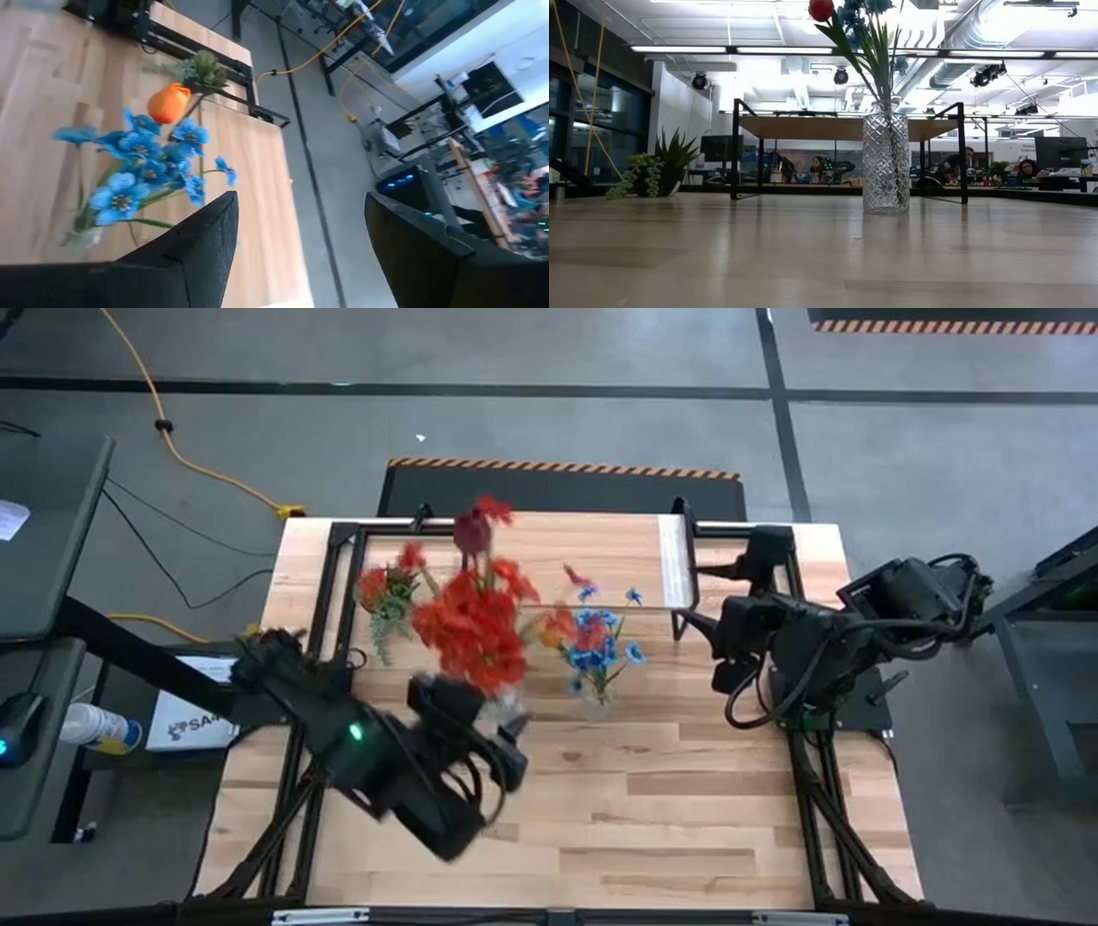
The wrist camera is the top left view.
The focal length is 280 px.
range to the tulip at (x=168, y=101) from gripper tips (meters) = 0.21
